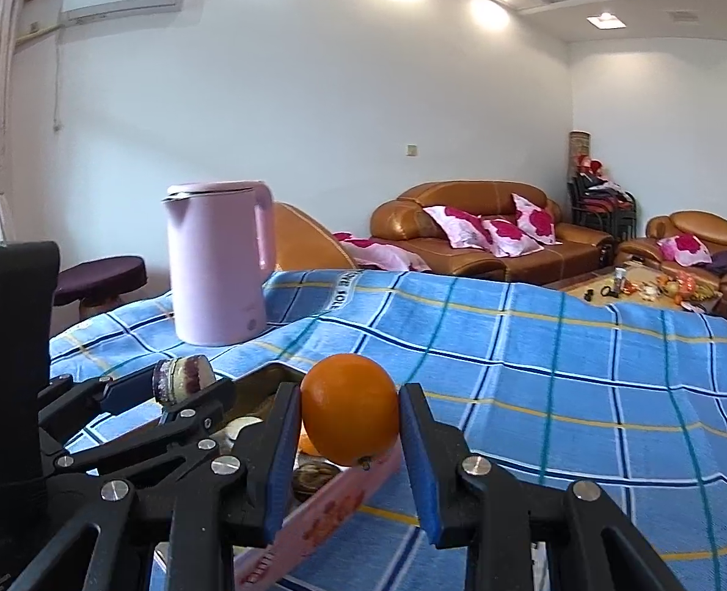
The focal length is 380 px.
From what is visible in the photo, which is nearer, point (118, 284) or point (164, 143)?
point (118, 284)

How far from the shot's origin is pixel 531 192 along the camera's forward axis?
3204 mm

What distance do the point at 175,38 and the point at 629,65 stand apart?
14.735ft

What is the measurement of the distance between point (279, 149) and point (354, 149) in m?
0.55

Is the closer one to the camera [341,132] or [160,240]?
[160,240]

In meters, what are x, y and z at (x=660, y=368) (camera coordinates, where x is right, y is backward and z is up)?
(0.366, -0.348, -0.088)

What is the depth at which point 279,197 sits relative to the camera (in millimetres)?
2368

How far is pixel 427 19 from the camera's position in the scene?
8.245 feet

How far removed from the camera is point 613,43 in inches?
115.12

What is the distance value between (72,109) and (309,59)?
63.13 inches

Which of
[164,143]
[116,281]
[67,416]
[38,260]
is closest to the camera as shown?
[38,260]

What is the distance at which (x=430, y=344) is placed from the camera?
1.508 ft

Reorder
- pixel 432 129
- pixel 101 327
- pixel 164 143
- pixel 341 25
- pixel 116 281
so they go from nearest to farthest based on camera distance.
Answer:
pixel 101 327
pixel 116 281
pixel 164 143
pixel 341 25
pixel 432 129

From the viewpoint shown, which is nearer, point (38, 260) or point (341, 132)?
point (38, 260)

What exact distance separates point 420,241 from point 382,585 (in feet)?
7.68

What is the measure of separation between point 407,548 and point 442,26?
138.53 inches

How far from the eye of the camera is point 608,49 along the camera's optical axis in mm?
2999

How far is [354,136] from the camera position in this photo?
251.4 cm

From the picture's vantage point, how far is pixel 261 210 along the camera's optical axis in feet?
1.84

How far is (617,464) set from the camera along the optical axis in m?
0.24

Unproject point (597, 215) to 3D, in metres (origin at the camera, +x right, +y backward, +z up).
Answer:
(2.413, -3.253, 0.816)

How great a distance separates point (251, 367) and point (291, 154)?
2.20 meters

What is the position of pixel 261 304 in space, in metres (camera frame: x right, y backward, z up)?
(-0.146, -0.523, -0.013)
